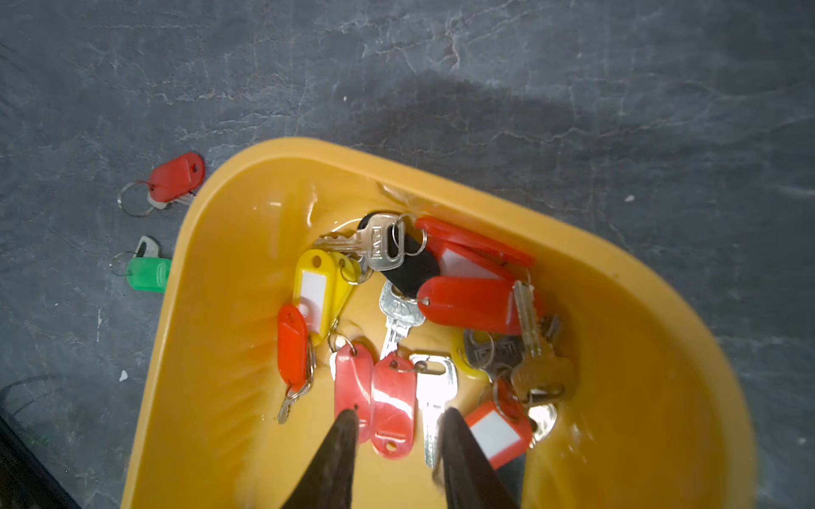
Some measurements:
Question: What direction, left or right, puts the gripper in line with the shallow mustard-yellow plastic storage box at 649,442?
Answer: right

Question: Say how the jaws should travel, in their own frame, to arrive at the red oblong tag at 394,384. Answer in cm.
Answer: left by 0.3, down by 2.6, forward by 3.4

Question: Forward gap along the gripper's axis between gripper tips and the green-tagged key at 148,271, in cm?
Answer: 10.8

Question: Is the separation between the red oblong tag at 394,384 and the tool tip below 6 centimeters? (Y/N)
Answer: Y.

